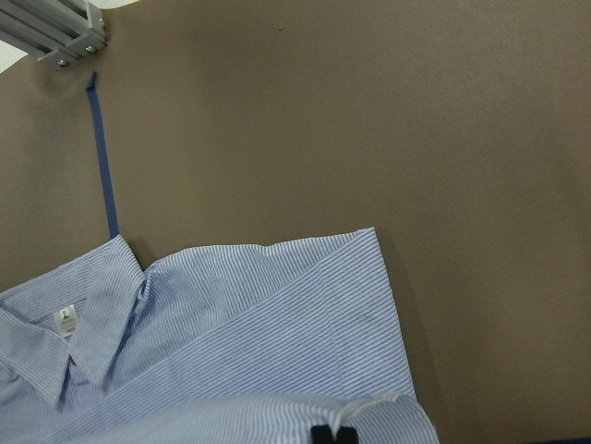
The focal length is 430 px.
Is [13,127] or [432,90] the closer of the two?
[432,90]

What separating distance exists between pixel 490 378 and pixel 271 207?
18.5 cm

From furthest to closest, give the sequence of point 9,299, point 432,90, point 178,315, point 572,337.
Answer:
point 9,299 → point 178,315 → point 432,90 → point 572,337

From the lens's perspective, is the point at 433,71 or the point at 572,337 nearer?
the point at 572,337

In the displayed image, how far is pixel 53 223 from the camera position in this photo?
0.39 metres

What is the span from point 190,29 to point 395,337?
29.4 cm

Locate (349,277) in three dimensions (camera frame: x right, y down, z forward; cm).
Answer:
(3.6, 3.9, 29.2)

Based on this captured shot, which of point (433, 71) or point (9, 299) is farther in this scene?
point (9, 299)

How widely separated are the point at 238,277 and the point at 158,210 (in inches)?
3.71

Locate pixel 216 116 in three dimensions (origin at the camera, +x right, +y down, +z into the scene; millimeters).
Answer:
(-65, -84, 345)

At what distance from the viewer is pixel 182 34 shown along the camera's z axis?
362mm

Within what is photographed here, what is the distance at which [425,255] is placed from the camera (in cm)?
28.1

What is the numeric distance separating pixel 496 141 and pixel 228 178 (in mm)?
193

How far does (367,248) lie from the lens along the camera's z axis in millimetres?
289

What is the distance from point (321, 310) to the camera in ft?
0.98

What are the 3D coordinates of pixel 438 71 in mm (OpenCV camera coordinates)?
(96, -101, 290)

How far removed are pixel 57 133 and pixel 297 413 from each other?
35.1 cm

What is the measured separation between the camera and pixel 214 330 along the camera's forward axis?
0.33 meters

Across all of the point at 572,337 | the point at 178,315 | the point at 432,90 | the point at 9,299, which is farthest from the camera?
the point at 9,299

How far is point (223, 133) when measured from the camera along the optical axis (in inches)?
13.46

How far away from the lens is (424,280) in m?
0.28

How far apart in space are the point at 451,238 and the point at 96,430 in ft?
1.06

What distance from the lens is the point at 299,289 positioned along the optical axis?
1.002 feet
